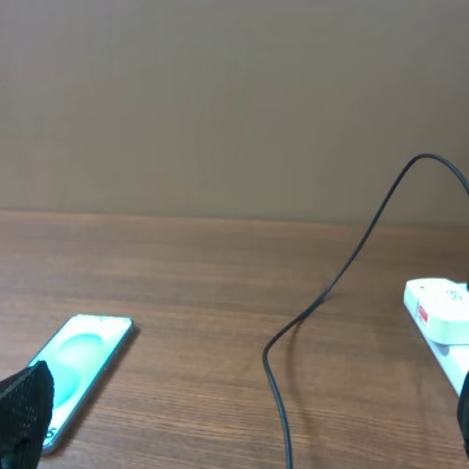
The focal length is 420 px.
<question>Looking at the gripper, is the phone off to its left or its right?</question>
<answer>left</answer>
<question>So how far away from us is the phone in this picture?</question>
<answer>0.373 m</answer>
